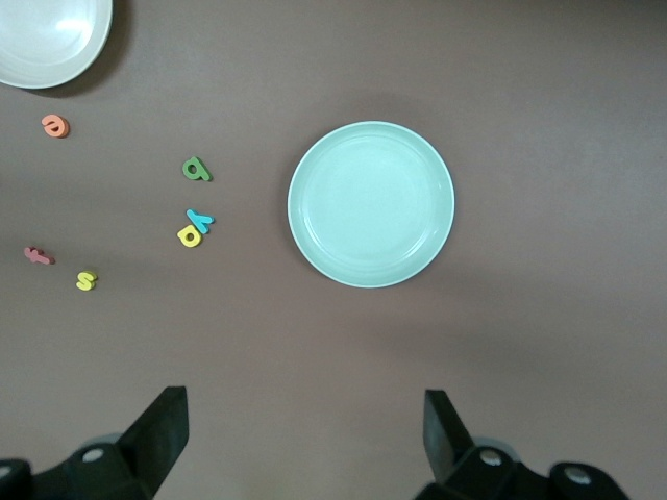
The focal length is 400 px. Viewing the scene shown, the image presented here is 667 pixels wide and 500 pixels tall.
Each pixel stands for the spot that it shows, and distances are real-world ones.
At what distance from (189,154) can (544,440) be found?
2.050 feet

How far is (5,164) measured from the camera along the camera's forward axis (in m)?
0.496

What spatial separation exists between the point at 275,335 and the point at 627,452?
53.6cm

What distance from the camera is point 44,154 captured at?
1.617ft

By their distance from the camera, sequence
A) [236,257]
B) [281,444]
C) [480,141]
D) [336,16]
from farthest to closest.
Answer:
[281,444], [236,257], [480,141], [336,16]

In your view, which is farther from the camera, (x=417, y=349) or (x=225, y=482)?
(x=225, y=482)

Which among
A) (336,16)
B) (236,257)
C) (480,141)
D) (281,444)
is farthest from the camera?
(281,444)

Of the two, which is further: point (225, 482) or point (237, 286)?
point (225, 482)

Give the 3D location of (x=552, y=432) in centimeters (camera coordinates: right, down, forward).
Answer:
(31.1, 26.0, 57.4)

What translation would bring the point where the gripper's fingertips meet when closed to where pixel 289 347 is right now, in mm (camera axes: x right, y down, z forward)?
(-53, 70, 385)

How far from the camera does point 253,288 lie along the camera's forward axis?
0.530 meters

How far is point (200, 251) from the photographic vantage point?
0.519 metres

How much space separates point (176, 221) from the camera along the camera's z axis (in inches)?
20.10

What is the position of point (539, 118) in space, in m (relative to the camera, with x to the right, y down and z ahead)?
(0.243, -0.160, 0.480)

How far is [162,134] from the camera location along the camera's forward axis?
48.7 centimetres

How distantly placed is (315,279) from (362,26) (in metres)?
0.308

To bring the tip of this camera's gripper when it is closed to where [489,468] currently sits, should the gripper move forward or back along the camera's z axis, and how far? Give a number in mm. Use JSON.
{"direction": "back", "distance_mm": 64}

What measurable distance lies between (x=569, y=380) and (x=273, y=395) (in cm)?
41.3

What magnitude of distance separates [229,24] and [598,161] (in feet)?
1.543

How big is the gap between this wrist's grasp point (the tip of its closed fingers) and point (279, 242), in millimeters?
364

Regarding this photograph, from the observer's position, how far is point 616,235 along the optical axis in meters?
0.510

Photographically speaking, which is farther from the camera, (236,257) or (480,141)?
(236,257)

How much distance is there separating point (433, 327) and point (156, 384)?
392 mm

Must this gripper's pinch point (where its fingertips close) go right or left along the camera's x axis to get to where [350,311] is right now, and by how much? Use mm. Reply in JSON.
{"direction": "right", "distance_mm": 30}

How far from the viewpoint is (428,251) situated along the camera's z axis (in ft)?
1.632

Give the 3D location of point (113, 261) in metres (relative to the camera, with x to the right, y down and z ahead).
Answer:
(-0.291, 0.013, 0.524)

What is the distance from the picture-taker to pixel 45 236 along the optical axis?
1.695ft
